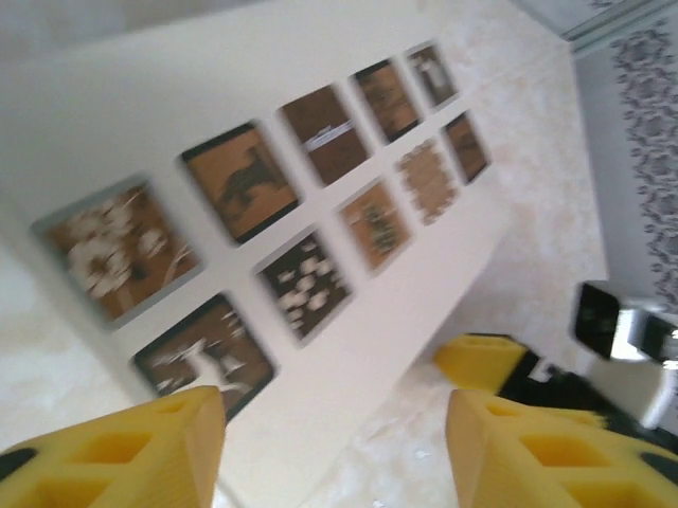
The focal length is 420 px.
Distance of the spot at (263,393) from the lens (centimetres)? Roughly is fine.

15 cm

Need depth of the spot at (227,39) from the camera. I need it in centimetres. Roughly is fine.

17 cm

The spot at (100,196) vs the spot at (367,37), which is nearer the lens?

The spot at (100,196)

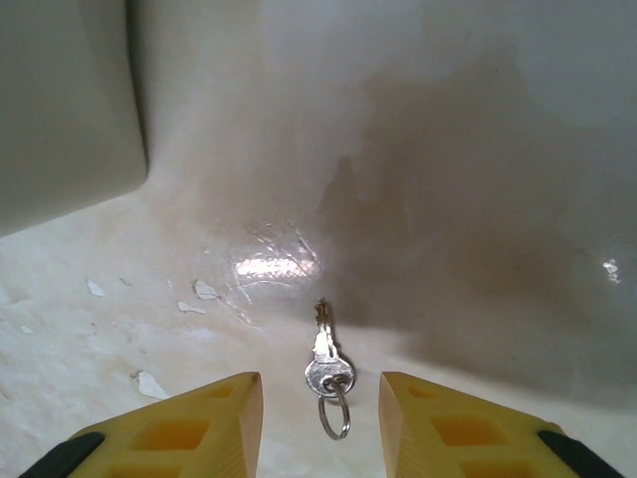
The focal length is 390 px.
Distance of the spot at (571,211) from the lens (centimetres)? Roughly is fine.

8 cm

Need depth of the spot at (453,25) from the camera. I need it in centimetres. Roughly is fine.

7 cm

